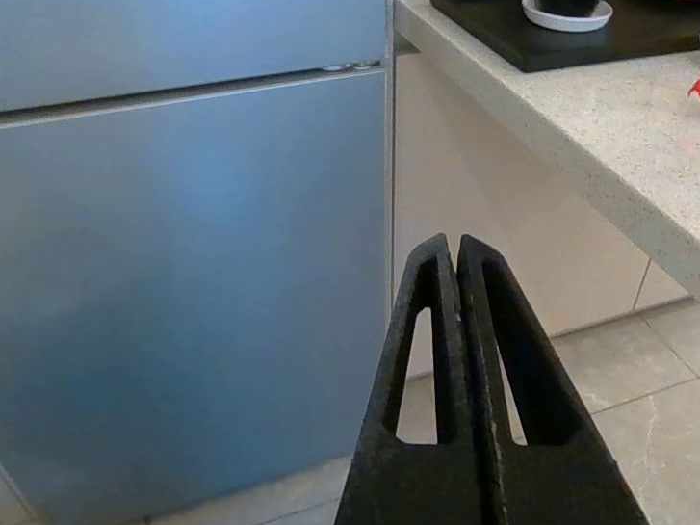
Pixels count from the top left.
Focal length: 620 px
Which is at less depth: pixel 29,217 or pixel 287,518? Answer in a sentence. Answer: Between pixel 29,217 and pixel 287,518, the one closer to the camera is pixel 29,217.
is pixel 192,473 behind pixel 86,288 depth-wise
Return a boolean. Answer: True
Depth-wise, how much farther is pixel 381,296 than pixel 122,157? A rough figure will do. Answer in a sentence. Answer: Pixel 381,296 sits deeper in the scene than pixel 122,157, by 254mm.
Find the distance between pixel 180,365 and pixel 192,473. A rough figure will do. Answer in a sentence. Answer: A string stretched from pixel 180,365 to pixel 192,473 would measure 266mm.
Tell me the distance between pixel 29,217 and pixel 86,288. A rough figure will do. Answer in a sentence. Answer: The segment joining pixel 29,217 and pixel 86,288 has a length of 114mm.
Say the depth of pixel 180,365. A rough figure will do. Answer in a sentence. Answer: In this image, the depth of pixel 180,365 is roughly 906mm.
